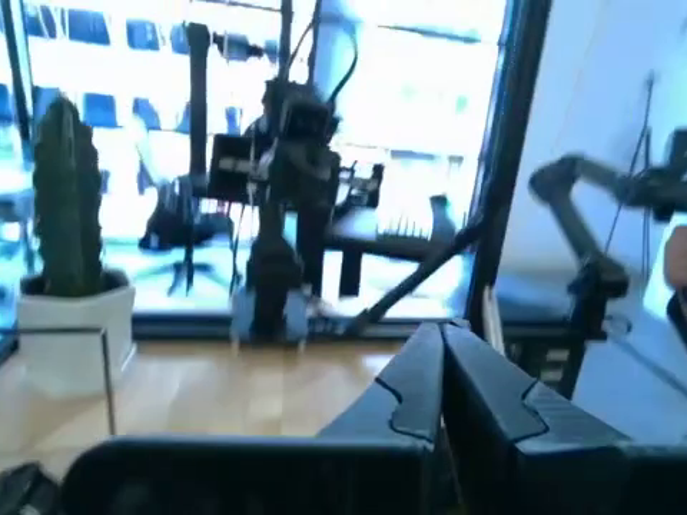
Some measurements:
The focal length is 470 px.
Looking through the camera, point (256,404) is about 634 millimeters away.
Point (298,119) has a depth from the camera of 526 millimeters.
The nearer to the camera, of point (279,178) and point (460,252), is point (279,178).
